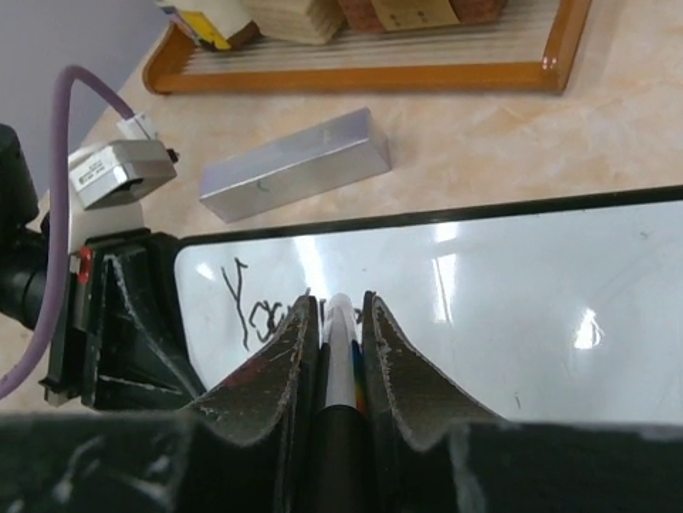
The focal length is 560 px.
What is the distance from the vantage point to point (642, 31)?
0.413 metres

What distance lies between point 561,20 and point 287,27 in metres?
0.282

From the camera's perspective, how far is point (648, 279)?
205mm

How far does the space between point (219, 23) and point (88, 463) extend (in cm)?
63.7

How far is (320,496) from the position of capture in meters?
0.078

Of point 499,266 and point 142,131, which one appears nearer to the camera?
point 499,266

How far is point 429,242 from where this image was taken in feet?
0.799

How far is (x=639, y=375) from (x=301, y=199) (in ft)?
1.101

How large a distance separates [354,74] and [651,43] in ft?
0.808

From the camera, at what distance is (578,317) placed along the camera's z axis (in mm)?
219

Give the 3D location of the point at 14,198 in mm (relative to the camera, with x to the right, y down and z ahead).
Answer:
(-192, -34, 329)

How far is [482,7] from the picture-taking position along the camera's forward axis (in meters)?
0.449

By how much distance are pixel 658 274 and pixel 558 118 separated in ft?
0.791

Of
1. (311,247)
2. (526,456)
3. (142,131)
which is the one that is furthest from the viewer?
(142,131)

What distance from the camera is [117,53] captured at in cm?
78.7

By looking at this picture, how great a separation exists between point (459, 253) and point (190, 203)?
0.392 metres

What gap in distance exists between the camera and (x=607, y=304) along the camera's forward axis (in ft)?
0.701

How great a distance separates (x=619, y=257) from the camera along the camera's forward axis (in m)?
0.208

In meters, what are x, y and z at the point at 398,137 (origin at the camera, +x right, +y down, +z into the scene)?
(0.050, -0.104, 0.479)

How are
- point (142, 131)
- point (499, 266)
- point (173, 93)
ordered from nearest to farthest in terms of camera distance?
point (499, 266) < point (142, 131) < point (173, 93)

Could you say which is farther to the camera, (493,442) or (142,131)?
(142,131)

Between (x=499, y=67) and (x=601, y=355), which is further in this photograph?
(x=499, y=67)

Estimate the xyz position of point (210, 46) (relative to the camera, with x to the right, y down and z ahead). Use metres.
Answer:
(-0.151, -0.244, 0.638)
